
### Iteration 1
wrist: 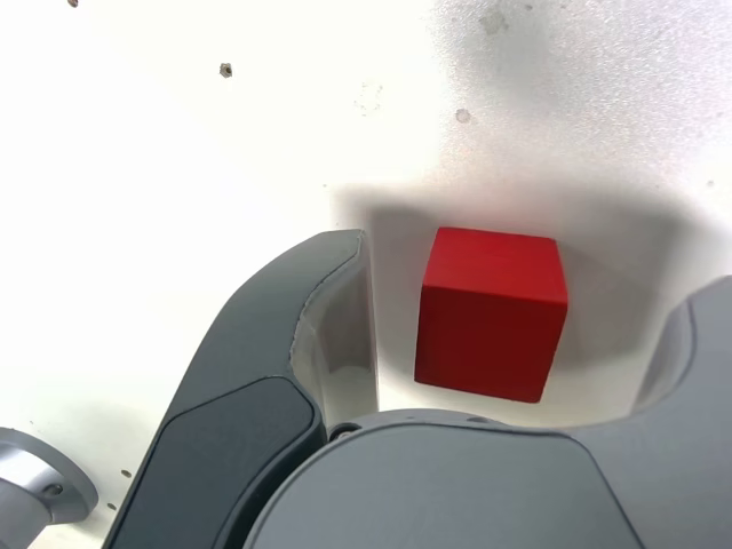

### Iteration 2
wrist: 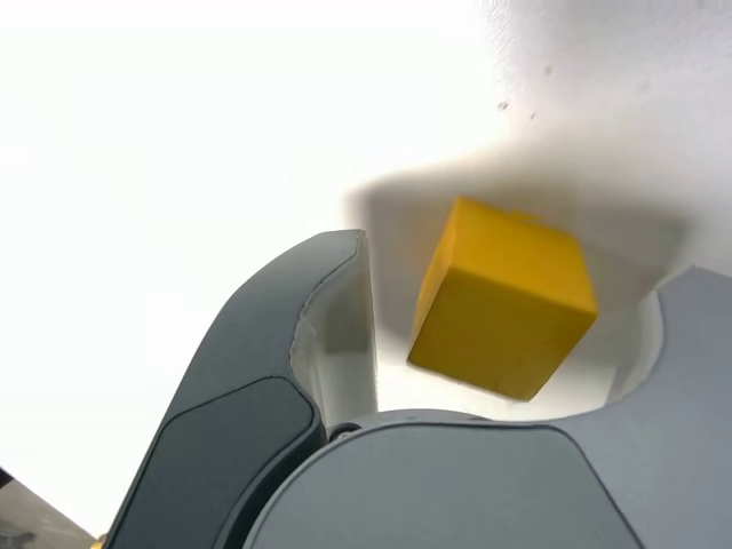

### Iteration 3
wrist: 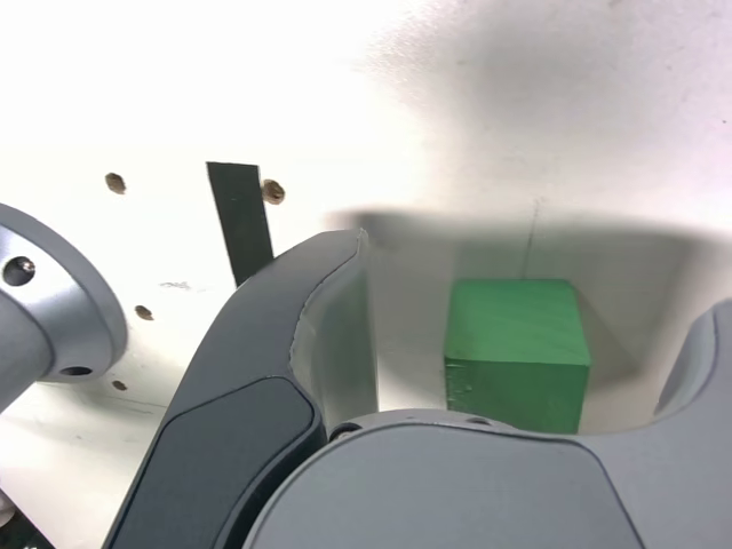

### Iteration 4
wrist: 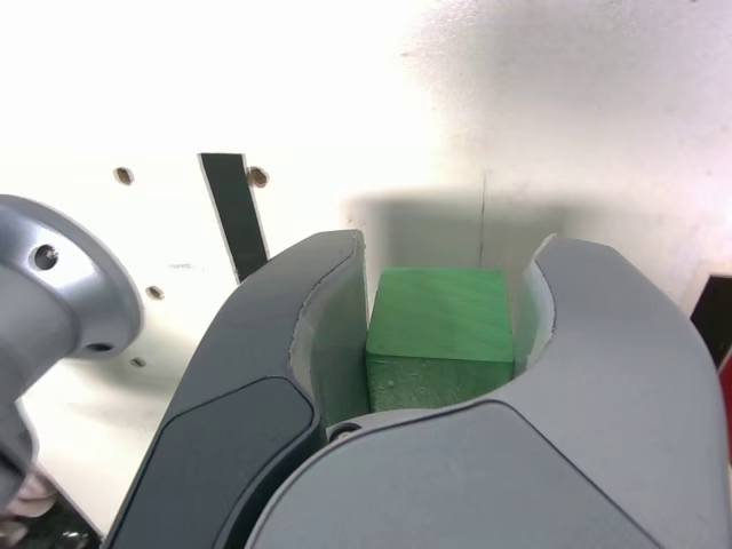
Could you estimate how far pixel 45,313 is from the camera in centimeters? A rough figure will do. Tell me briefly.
Estimated at 21 centimetres.

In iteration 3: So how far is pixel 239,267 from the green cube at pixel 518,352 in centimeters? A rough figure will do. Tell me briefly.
Just about 11 centimetres.

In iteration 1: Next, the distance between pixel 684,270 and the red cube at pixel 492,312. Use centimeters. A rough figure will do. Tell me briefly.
Looks like 8 centimetres.

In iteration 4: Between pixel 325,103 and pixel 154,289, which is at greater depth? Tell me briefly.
Pixel 154,289 is further.

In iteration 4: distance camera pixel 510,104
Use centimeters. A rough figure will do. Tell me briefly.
14 centimetres or so.

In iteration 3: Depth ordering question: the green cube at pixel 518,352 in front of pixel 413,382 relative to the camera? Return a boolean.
True

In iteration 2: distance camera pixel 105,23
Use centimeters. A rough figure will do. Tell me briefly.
Estimated at 14 centimetres.

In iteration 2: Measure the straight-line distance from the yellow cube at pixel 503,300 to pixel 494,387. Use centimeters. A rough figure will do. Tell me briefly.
3 centimetres or so.

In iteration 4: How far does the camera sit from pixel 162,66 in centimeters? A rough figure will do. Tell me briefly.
I'd estimate 16 centimetres.

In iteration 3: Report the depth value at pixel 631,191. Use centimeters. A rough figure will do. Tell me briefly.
Pixel 631,191 sits about 13 centimetres away.

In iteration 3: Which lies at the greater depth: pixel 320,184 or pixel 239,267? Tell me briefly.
Pixel 239,267 is the farther one.

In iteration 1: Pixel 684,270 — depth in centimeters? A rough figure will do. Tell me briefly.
It's 15 centimetres away.

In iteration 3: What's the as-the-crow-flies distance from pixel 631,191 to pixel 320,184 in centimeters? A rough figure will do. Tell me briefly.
It comes to 9 centimetres.

